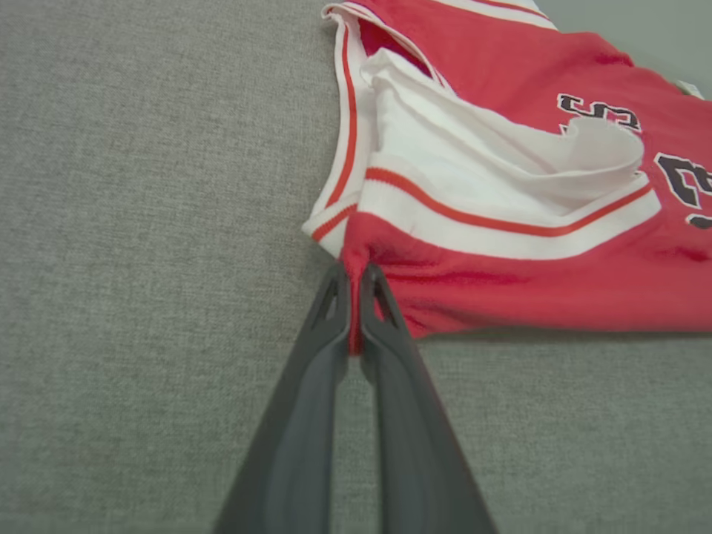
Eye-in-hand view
- Give me the depth of the spot at pixel (202,368). Measure in cm.
- 11.6 cm
- Is it more than 20 cm from the camera to the spot at pixel (498,146)? (yes/no)
- no
- Let me know the depth of the spot at pixel (509,365). Measure in cm.
- 14.8 cm
- What's the distance to the spot at pixel (513,492) from the camera position? Measure in cm.
- 13.4 cm
- I'd like to know the distance between the spot at pixel (498,453) and the spot at pixel (513,492). Measure in cm.
- 1.4 cm
- Need depth of the spot at pixel (699,155) from the camera. Measure in cm.
- 25.6 cm
- How far does the camera sit from the spot at pixel (498,453)? Measure in cm.
- 13.6 cm
- Give me the depth of the spot at pixel (489,299). Measure in cm.
- 13.0 cm
